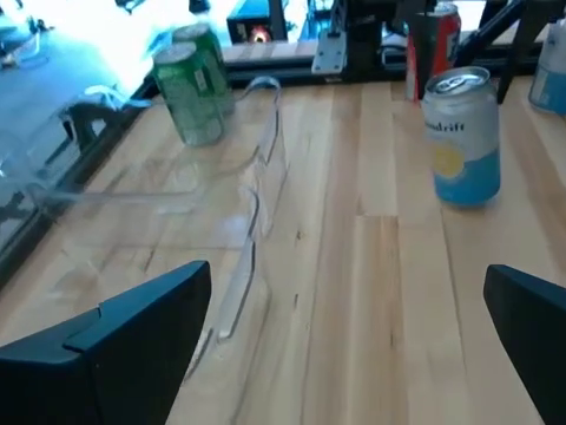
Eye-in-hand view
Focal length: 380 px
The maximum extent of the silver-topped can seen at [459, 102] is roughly 13cm.
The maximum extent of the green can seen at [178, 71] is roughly 13cm.
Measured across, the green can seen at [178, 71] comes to 6cm.
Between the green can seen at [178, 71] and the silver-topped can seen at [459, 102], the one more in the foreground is the silver-topped can.
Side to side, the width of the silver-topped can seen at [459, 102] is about 6cm.
